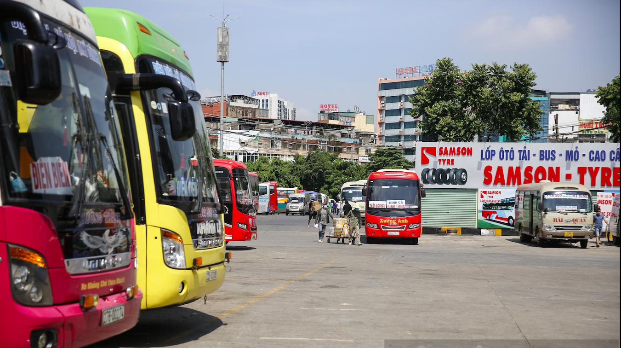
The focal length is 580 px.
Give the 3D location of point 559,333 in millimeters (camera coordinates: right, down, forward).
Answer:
(3251, 2082, 7539)

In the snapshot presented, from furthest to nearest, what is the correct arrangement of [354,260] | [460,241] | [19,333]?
[460,241] → [354,260] → [19,333]

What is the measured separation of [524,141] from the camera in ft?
187

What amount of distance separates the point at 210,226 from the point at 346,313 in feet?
9.29

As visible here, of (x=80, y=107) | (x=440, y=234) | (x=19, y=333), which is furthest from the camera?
(x=440, y=234)

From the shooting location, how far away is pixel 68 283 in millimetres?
4348

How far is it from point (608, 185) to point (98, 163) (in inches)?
1233

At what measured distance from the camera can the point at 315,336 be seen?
717cm

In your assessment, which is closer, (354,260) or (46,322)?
(46,322)

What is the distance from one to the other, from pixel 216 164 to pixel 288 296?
10.5m

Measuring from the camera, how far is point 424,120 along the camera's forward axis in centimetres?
4272

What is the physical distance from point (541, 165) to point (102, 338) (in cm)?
3036

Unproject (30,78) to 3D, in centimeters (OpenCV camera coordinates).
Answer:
(-183, -62, 376)

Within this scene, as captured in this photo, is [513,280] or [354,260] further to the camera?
[354,260]

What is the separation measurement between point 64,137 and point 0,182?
67 cm

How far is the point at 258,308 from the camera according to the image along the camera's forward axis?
29.5 feet

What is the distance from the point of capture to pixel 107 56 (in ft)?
21.0

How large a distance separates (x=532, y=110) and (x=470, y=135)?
16.1 feet

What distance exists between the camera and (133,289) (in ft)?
17.4

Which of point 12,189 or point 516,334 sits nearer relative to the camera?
point 12,189

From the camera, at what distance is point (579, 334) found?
7500mm

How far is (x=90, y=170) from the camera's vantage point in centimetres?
475

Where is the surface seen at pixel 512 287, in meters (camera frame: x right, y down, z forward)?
(4.10, 2.31, 11.72)
